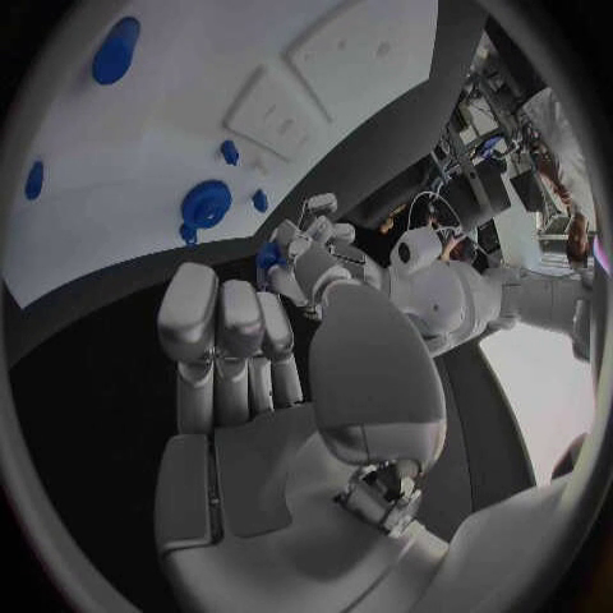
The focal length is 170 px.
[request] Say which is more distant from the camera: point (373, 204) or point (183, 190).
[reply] Point (373, 204) is further away.
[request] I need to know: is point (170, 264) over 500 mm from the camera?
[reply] no
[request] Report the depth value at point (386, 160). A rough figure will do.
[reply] Maybe 346 mm.
